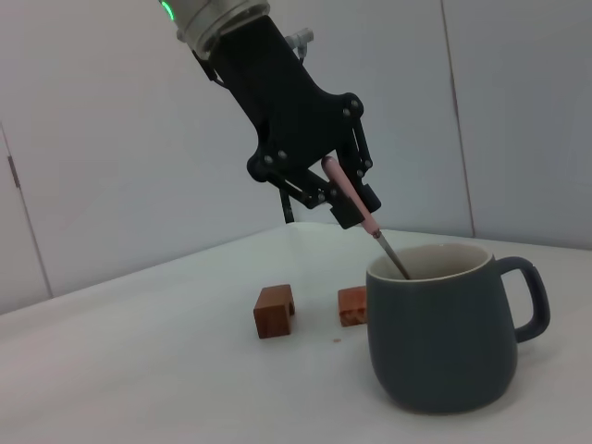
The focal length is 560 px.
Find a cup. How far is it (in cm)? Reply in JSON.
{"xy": [443, 343], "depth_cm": 33.3}
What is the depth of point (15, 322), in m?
0.722
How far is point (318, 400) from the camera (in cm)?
38.9
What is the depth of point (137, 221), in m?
0.877
